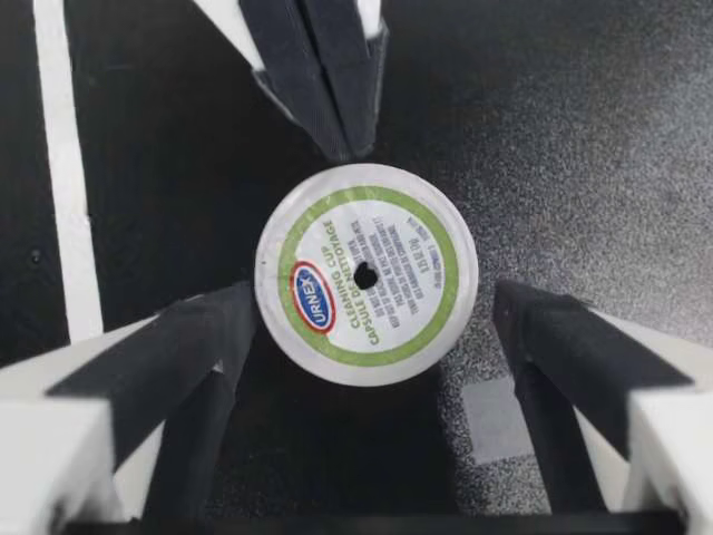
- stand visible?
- No
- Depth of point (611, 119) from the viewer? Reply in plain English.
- The camera depth at point (611, 119) is 199 millimeters.
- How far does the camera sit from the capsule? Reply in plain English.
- The camera depth at the capsule is 158 millimeters.
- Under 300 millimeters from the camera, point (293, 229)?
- Yes
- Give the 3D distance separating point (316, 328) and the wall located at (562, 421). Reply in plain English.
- There isn't a wall in this view.
